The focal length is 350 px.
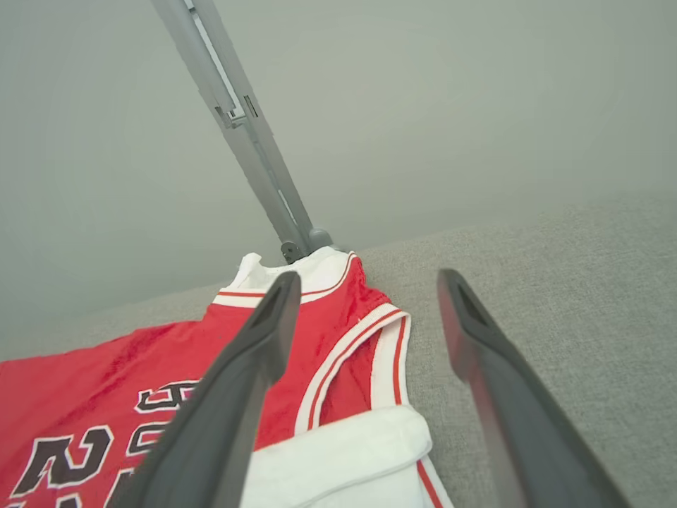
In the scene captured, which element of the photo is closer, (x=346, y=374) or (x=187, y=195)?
(x=346, y=374)

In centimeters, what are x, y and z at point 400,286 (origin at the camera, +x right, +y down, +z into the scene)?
(5.0, 2.6, 27.4)

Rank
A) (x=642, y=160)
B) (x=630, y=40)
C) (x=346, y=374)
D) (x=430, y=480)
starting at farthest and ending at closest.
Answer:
1. (x=642, y=160)
2. (x=630, y=40)
3. (x=346, y=374)
4. (x=430, y=480)

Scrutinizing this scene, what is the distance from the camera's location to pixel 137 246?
0.65 metres

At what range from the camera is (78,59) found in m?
0.47

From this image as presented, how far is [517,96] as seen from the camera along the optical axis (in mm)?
456

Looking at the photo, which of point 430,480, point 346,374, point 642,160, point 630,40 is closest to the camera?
point 430,480

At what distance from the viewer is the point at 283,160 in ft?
1.77

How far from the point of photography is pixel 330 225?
1.978 ft

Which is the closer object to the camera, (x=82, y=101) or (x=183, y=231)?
(x=82, y=101)

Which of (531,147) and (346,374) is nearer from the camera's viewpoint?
(346,374)

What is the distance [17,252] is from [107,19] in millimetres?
507

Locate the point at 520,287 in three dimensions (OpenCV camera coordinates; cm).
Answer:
(12.6, 2.3, 23.3)

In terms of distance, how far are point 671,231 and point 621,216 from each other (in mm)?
33

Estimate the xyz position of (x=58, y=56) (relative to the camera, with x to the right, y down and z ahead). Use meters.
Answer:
(-0.381, -0.270, 0.470)

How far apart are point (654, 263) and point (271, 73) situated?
0.46 m

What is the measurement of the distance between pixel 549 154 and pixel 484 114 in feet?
0.40

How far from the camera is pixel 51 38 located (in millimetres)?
457

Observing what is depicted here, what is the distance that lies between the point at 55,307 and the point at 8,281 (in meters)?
0.10

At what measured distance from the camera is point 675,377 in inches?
6.29

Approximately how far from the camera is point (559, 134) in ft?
1.57

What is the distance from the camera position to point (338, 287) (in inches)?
11.61

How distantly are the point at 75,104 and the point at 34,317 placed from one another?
559 millimetres
